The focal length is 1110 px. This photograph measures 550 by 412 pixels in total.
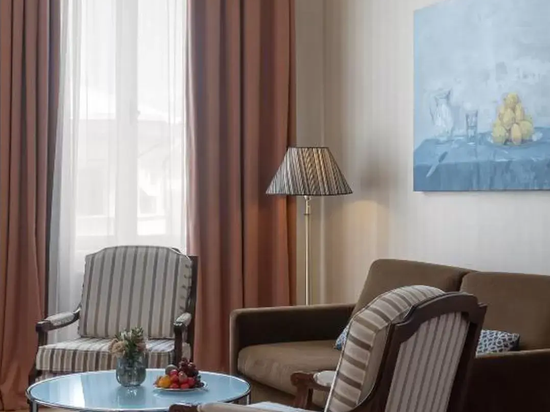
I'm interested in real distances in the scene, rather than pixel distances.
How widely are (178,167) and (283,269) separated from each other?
88cm

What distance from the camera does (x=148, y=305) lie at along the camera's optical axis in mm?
5681

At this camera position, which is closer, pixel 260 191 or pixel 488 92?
pixel 488 92

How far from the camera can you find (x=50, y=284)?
6.24 metres

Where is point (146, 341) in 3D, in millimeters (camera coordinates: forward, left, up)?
(5543, 636, -671)

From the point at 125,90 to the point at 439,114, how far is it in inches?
76.6

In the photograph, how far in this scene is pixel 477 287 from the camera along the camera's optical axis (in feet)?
15.3

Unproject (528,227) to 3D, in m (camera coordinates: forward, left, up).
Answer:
(4.93, -1.12, -0.10)

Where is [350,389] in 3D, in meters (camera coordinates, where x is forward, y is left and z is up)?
(2.97, -0.20, -0.49)

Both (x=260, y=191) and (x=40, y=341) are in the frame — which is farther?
(x=260, y=191)

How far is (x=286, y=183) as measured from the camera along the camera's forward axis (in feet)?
19.8

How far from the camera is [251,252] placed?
6.63 metres

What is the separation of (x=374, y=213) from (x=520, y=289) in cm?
202

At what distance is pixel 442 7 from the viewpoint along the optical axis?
216 inches

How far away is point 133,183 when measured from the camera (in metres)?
6.50

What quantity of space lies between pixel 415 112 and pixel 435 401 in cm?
272

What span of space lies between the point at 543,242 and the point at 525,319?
2.24 feet

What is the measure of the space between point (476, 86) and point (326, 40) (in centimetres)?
193

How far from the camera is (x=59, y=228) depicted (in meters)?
6.25

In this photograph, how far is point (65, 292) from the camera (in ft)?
20.7

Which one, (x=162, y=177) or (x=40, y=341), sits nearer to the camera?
(x=40, y=341)
